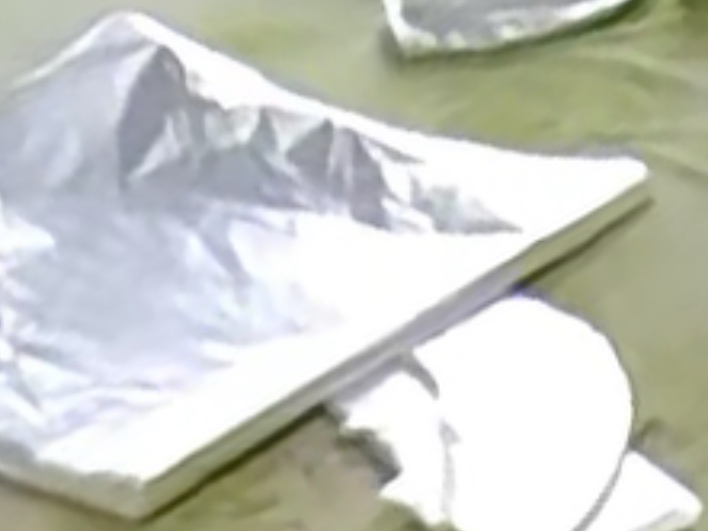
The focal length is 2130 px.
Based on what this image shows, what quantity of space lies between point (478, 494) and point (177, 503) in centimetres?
10.4

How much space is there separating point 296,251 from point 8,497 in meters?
0.184

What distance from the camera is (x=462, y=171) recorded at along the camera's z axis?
0.907m

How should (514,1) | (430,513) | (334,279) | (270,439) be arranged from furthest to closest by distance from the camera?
(514,1) > (334,279) > (270,439) > (430,513)

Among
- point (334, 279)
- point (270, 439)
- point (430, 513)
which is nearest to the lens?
point (430, 513)

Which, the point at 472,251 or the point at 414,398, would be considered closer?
the point at 414,398

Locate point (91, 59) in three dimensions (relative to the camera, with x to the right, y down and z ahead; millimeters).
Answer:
(-113, -90, 940)

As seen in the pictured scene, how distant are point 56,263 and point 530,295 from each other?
0.194m

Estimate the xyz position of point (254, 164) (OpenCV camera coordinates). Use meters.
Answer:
(-0.041, -0.042, 0.900)

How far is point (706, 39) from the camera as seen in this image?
3.702 ft

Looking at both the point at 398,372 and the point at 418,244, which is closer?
the point at 398,372

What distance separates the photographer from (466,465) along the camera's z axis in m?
0.710

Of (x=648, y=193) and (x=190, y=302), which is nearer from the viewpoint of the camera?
(x=190, y=302)

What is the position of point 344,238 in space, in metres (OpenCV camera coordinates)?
(-0.004, -0.011, 0.880)

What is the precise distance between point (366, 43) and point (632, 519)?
0.518 meters

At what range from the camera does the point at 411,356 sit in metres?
0.789

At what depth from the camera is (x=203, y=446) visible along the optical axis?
0.749 m

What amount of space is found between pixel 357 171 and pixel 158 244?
0.305ft

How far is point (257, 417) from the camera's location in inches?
29.93

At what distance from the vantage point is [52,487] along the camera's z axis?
0.747 meters

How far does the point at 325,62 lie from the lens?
110.2cm

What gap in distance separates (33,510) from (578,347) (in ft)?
0.688

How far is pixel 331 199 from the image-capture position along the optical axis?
898 mm
